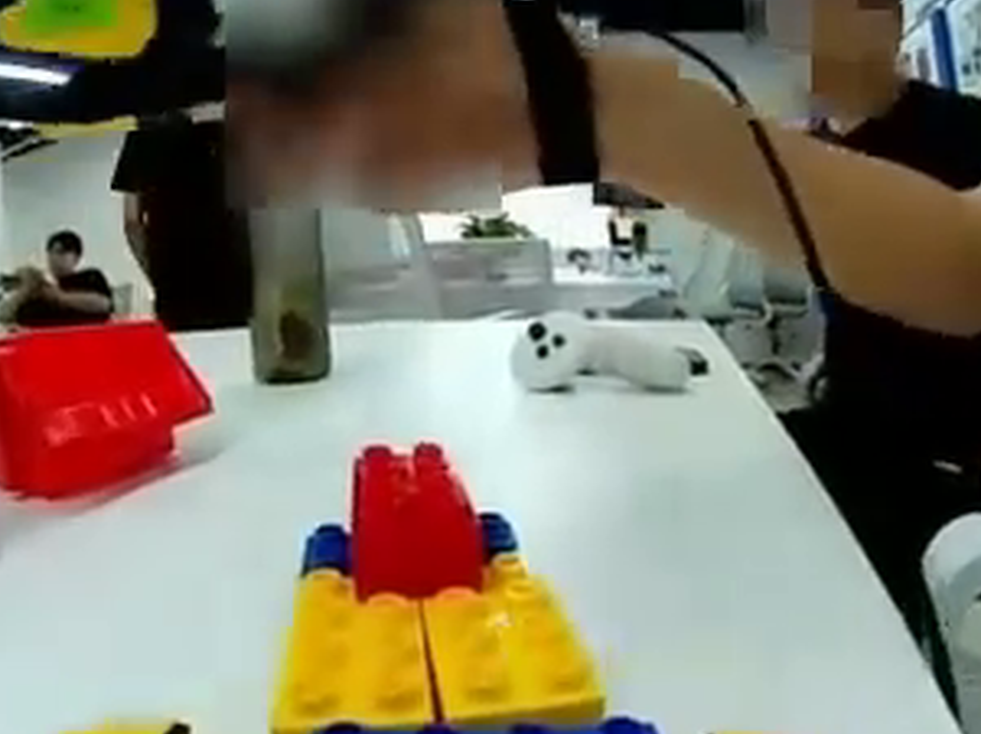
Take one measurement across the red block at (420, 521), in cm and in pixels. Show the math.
Real size ≈ 3.2 cm
Edge pixels: (350, 521), (480, 521)
Apparent size = 480 − 350 = 130 px
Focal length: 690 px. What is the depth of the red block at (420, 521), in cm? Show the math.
Depth = focal length × real size / apparent size = 690 × 3.2 / 130 = 17.0 cm
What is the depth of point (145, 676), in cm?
17.1
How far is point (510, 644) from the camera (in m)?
0.144
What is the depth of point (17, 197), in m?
5.338
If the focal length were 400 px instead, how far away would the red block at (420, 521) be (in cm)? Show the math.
Depth = focal length × real size / apparent size = 400 × 3.2 / 130 = 9.8 cm
